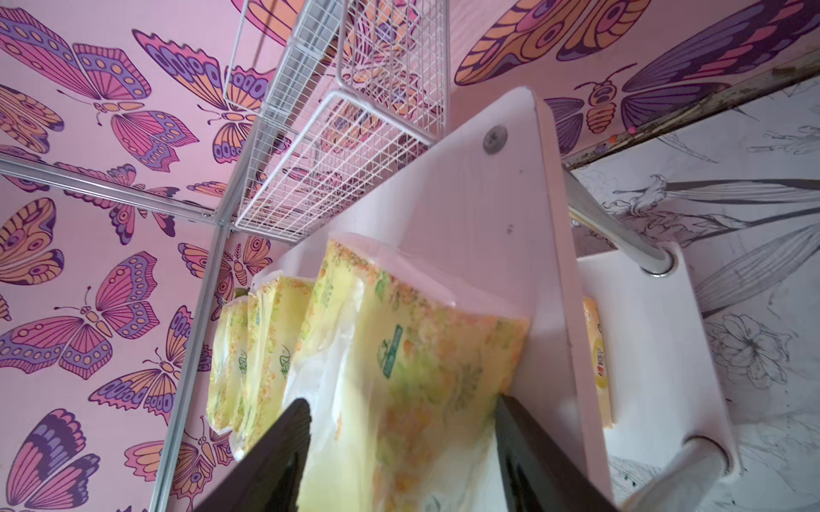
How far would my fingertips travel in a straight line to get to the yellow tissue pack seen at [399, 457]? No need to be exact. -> Roughly 1 centimeter.
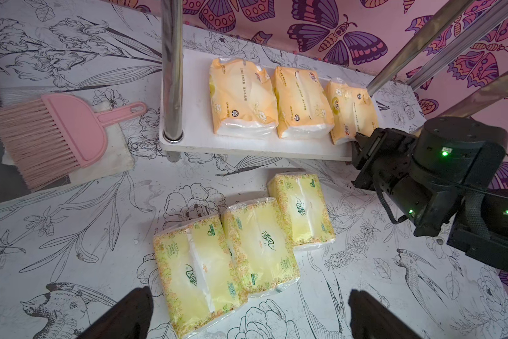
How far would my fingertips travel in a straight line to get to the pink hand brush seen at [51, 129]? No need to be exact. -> Roughly 38 centimeters.
